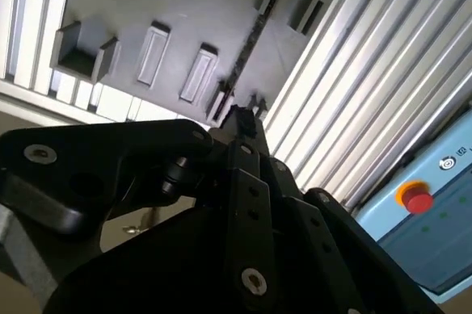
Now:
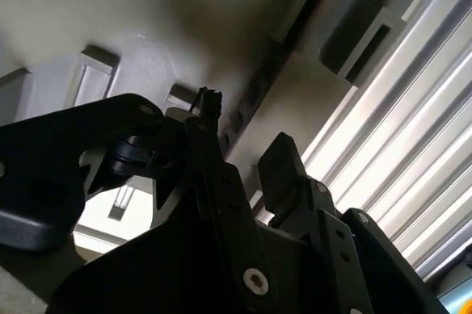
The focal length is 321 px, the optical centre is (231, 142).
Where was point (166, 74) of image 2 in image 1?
[197, 38]
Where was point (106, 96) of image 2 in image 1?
[162, 52]
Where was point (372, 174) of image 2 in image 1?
[330, 100]
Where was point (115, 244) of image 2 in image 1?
hidden
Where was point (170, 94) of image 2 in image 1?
[200, 48]
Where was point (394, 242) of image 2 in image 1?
[352, 151]
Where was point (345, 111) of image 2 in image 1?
[308, 57]
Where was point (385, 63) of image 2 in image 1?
[330, 25]
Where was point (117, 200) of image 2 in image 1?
hidden
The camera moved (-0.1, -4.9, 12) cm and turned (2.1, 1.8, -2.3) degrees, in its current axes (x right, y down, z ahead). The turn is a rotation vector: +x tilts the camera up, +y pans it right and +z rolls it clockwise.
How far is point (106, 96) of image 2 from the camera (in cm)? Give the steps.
Match in image 1: (162, 52)
Lens distortion: small
Without the rotation = (162, 52) rotated by (-2.1, -1.8, 2.3) degrees = (156, 61)
Disparity in x = 156 - 106 = 50 px
Pixels from centre = 156 - 231 = -75 px
Depth = (focal length * move right - pixels from centre * move ahead) / disparity = (321 * (-0.1) - (-75) * 12) / 50 = (-32.1 - (-900)) / 50 = 867.9 / 50 = 17.4 cm
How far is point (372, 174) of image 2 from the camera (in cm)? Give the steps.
Match in image 1: (330, 100)
Lens distortion: small
Without the rotation = (330, 100) rotated by (-2.1, -1.8, 2.3) degrees = (320, 116)
Disparity in y = 116 - 174 = -58 px
Pixels from centre = 116 - 142 = -26 px
Depth = (focal length * move down - pixels from centre * move ahead) / disparity = (321 * (-4.9) - (-26) * 12) / (-58) = (-1572.9 - (-312)) / (-58) = -1260.9 / (-58) = 21.7 cm
